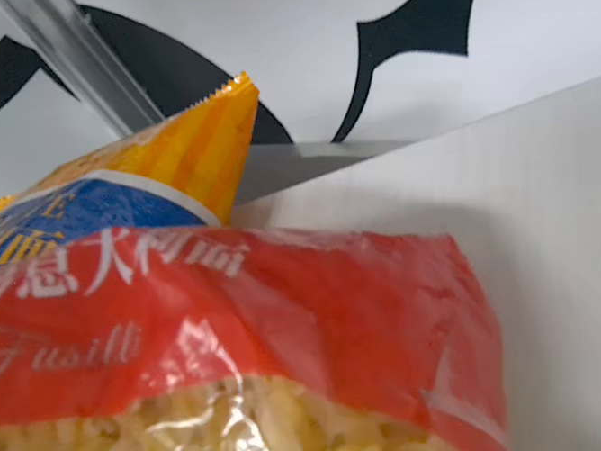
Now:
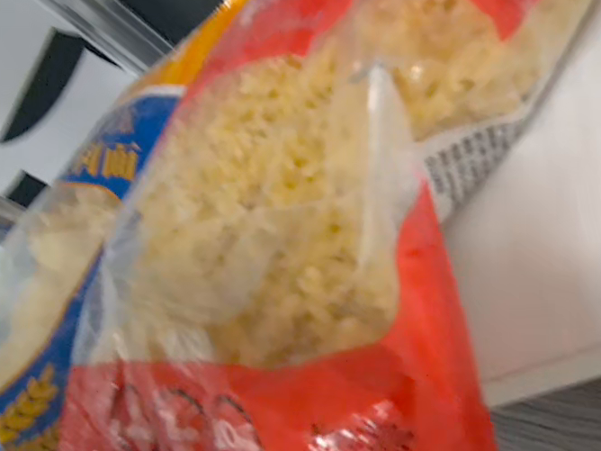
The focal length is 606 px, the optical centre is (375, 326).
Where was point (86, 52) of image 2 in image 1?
[42, 74]
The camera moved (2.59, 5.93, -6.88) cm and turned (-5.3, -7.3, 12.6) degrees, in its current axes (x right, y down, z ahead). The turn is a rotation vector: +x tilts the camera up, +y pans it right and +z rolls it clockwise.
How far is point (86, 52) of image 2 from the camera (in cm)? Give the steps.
In image 1: (42, 74)
Lens distortion: small, but non-square pixels can throw off triangulation
Estimated depth ≈ 53.2 cm
